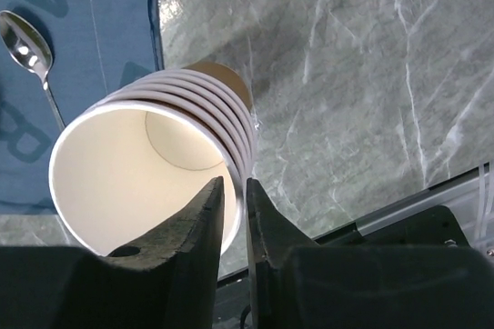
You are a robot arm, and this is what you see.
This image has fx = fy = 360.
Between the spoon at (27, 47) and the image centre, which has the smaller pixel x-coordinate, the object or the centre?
the object

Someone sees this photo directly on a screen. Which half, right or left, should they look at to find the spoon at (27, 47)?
left

